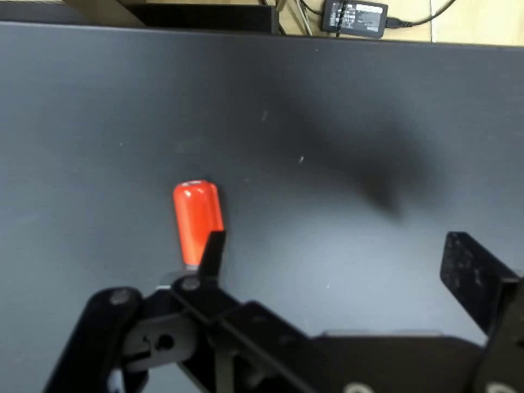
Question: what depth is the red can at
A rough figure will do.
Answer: 18 cm

